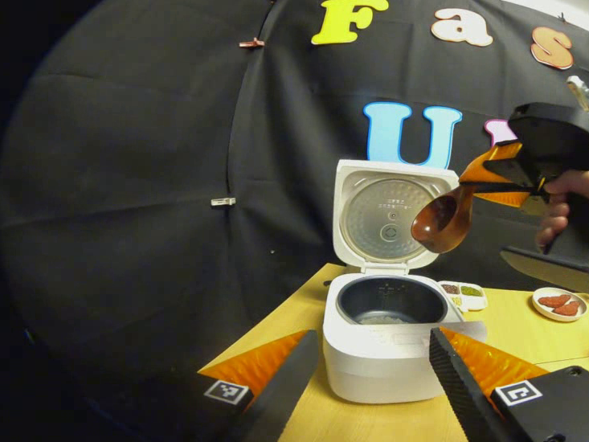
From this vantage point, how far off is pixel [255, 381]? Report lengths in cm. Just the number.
9
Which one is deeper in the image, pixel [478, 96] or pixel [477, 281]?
pixel [477, 281]
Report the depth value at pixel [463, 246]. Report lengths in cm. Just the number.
73
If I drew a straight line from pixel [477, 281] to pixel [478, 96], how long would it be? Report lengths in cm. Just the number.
76
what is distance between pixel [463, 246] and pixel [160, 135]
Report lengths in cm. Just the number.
107
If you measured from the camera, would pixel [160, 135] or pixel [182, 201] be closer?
pixel [160, 135]
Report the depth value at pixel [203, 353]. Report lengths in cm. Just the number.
91
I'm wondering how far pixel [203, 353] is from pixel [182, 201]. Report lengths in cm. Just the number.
69
